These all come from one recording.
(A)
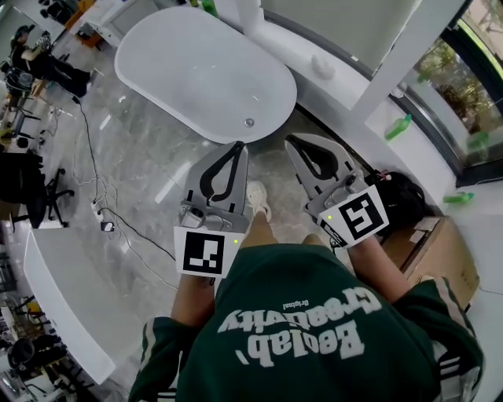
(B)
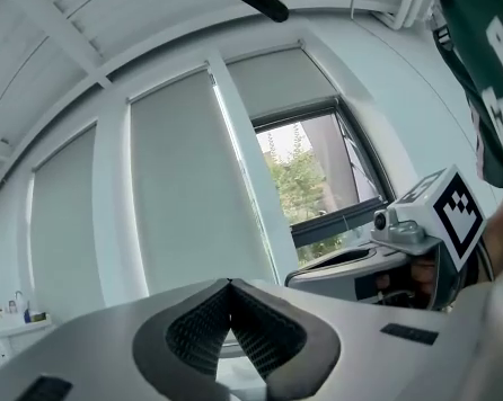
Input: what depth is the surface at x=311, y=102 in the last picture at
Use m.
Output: 1.10
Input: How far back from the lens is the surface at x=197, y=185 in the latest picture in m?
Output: 1.00
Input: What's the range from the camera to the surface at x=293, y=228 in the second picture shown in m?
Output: 0.98
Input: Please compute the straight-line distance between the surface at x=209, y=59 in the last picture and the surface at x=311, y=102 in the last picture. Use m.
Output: 0.80
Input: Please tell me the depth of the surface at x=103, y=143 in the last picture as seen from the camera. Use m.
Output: 0.94
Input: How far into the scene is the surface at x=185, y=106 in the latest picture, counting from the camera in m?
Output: 1.13
